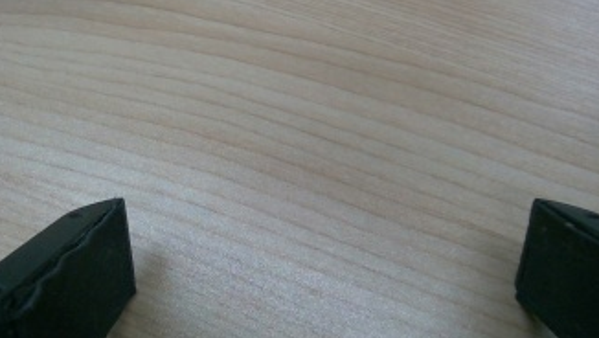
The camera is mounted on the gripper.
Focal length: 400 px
Q1. Depth estimate for point <138, 35>, please. Tell me briefly.
A1. Depth: 0.133 meters.

Q2. depth from camera for point <107, 179>
Tell me briefly.
A2. Somewhere near 0.106 meters.

Q3. Guess how far point <318, 111> is from the lens. Tell me briefly.
A3. Maybe 0.118 meters.

